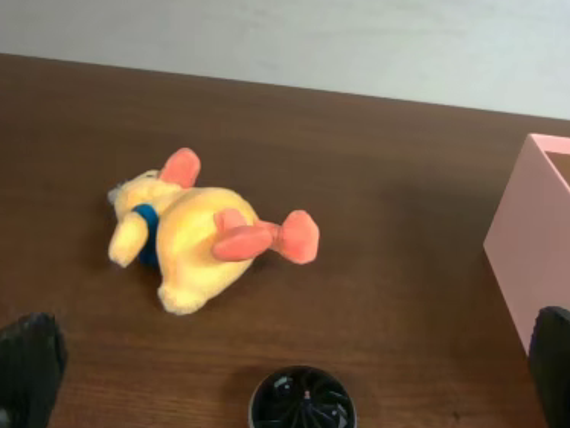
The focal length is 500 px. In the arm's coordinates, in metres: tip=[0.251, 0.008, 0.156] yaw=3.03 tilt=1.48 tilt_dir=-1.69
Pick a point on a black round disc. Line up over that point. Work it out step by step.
Black round disc: pixel (301, 398)
Where the gripper would land: below the picture
Offset right in the picture: about 0.020 m
Offset up in the picture: about 0.083 m
Picture right, in the arm's axes = (cos(yaw), sin(yaw)) = (cos(3.03), sin(3.03)) = (-0.994, 0.111)
Picture up, in the arm's axes = (-sin(yaw), cos(yaw)) = (-0.111, -0.994)
Move = offset right * picture right + offset up * picture up = 0.020 * (-0.994, 0.111) + 0.083 * (-0.111, -0.994) = (-0.029, -0.080) m
Goal = tip + move = (0.251, 0.008) + (-0.029, -0.080) = (0.222, -0.072) m
Distance to move = sqrt((-0.029)^2 + (-0.080)^2) = 0.085 m
Lined up already (within 0.02 m)? 0.085 >= 0.02, so no
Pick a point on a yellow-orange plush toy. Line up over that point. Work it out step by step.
Yellow-orange plush toy: pixel (192, 229)
Where the gripper would land: below the picture
Offset right in the picture: about -0.049 m
Offset up in the picture: about 0.167 m
Picture right, in the arm's axes = (cos(yaw), sin(yaw)) = (cos(3.03), sin(3.03)) = (-0.994, 0.111)
Picture up, in the arm's axes = (-sin(yaw), cos(yaw)) = (-0.111, -0.994)
Move = offset right * picture right + offset up * picture up = -0.049 * (-0.994, 0.111) + 0.167 * (-0.111, -0.994) = (0.030, -0.171) m
Goal = tip + move = (0.251, 0.008) + (0.030, -0.171) = (0.281, -0.163) m
Distance to move = sqrt(0.030^2 + (-0.171)^2) = 0.174 m
Lined up already (within 0.02 m)? 0.174 >= 0.02, so no
